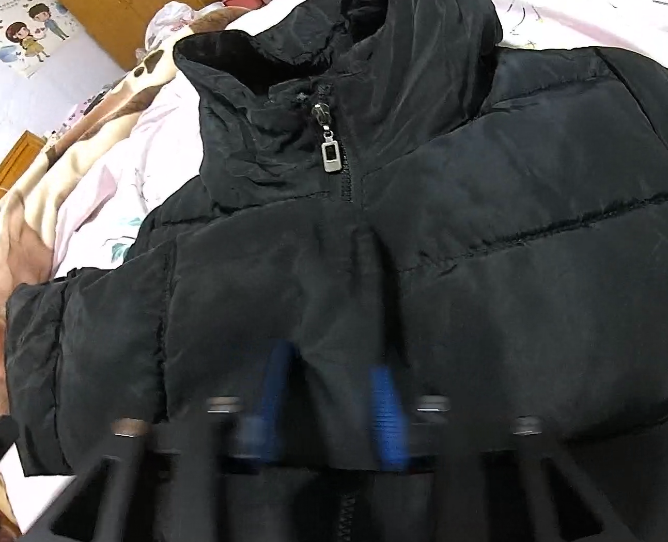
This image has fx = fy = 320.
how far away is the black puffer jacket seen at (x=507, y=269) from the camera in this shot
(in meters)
The black puffer jacket seen at (x=507, y=269) sits about 0.103 m away.
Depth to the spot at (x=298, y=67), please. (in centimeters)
Maybe 24.2 cm.
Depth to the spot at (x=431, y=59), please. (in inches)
It's roughly 5.4 in from the lens.
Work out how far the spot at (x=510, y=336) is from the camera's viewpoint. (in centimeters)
Its depth is about 9.3 cm.
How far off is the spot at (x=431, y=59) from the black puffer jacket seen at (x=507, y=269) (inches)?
Best guess: 4.6 in.
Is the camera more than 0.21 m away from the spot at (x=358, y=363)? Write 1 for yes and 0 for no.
0
